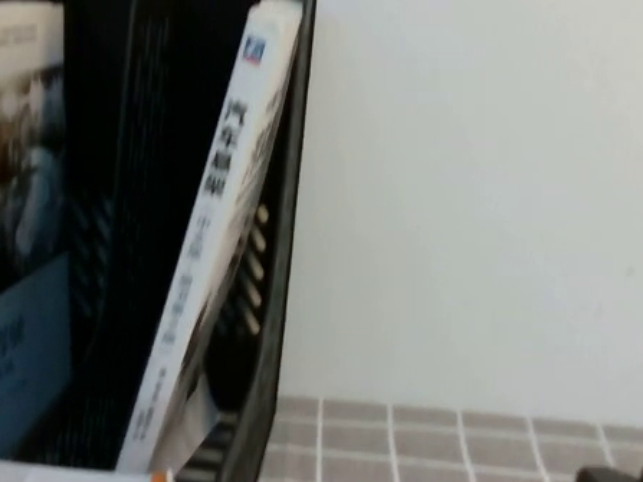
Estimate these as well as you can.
> Could you estimate how far the spot at pixel (x=204, y=410) is from the camera? Roughly is fine.
0.54 metres
> I'd like the distance from the camera to the spot at pixel (x=535, y=347). Roughly is fine.
0.59 metres
> the depth at the spot at pixel (x=458, y=478)? Roughly is fine.
0.53 metres
> I'm trying to tell which is farther from the camera, the spot at pixel (x=340, y=386) or the spot at pixel (x=13, y=364).
the spot at pixel (x=340, y=386)
> How far off is the spot at pixel (x=603, y=314) from whoever took this picture? Roughly is fine.
0.58 metres
> Determine the distance from the spot at pixel (x=535, y=347) to the spot at pixel (x=340, y=386). Roughly is fine.
0.13 metres
> Is the spot at pixel (x=399, y=82) out past 0.2 metres from the camera? Return a boolean.
true
